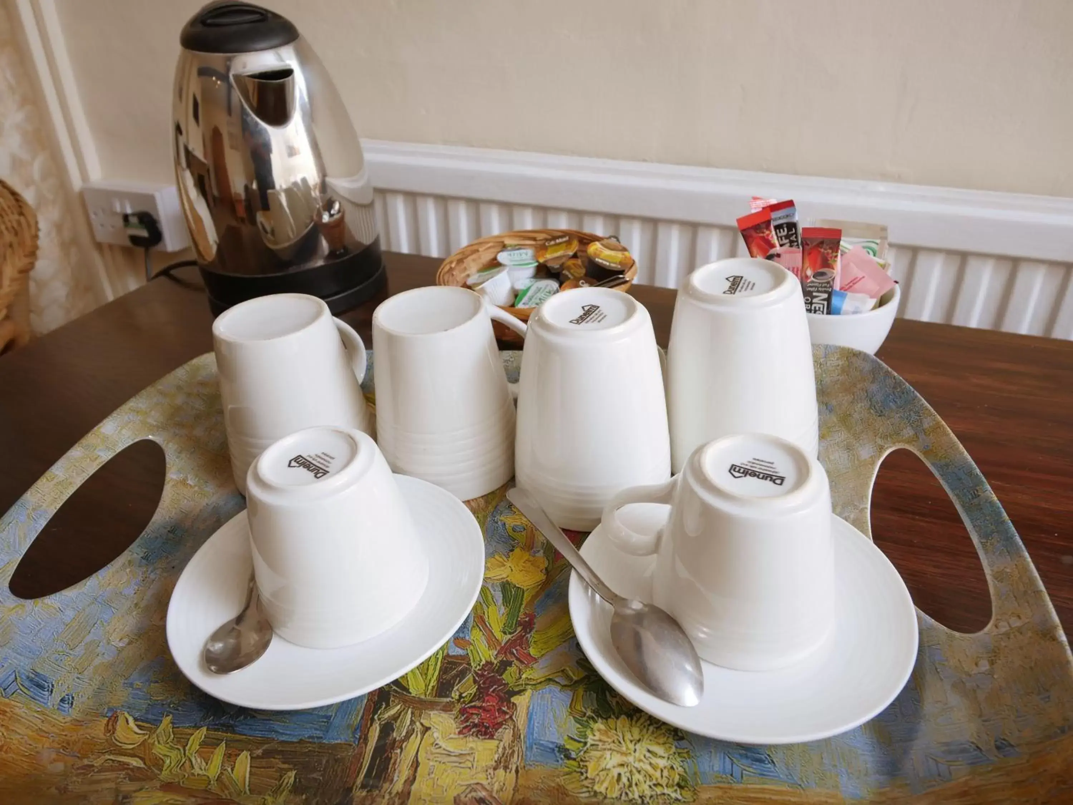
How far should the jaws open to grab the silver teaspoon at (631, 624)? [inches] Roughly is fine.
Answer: 1
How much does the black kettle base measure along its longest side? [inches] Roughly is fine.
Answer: 6
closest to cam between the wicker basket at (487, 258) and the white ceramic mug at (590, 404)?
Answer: white ceramic mug
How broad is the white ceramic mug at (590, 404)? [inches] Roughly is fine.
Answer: 3
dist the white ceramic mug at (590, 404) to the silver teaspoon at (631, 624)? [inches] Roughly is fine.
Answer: 5
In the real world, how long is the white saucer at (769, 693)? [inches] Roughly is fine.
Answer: 6
